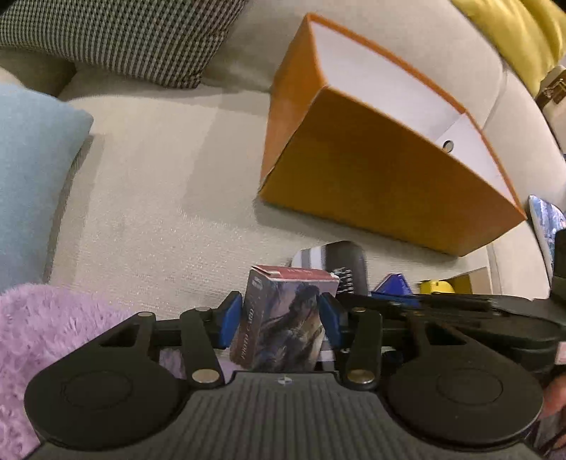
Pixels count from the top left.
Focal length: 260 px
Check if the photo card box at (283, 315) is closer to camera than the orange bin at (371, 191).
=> yes
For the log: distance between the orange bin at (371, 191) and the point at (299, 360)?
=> around 149 mm
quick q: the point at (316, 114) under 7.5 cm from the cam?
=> no
